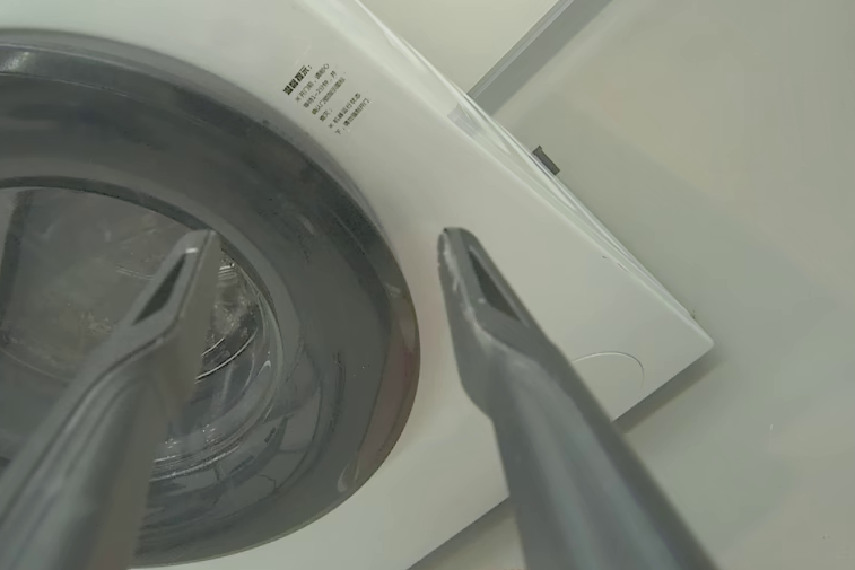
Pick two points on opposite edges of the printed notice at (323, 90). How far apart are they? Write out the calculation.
Actual size ≈ 4.8 cm
Opposite edges: (297, 71), (357, 117)
Size in the image = √((357 − 297)² + (117 − 71)²) = 76 px
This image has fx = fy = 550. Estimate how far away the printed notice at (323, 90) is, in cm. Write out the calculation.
Distance = focal length × actual size / size in the image = 550 × 4.8 / 76 = 34.7 cm
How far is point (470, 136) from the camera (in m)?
0.380
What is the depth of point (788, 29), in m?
0.661
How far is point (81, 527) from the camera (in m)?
0.061
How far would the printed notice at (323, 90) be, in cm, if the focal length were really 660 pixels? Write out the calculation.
Distance = focal length × actual size / size in the image = 660 × 4.8 / 76 = 41.7 cm
